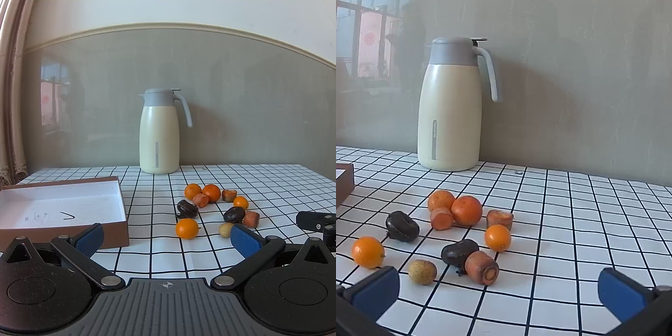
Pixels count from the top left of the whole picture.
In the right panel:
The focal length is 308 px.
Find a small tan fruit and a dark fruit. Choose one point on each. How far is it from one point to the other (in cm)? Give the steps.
Small tan fruit: at (423, 271), depth ≈ 28.9 cm
Dark fruit: at (459, 252), depth ≈ 31.6 cm
Gap across the image ≈ 3.7 cm
Depth gap = 31.6 - 28.9 = 2.7 cm
Distance = √(gap across the image² + depth gap²) = √(3.7² + 2.7²) = 4.6 cm
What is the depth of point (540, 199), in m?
0.531
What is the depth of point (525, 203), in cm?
51.0
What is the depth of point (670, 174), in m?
0.664
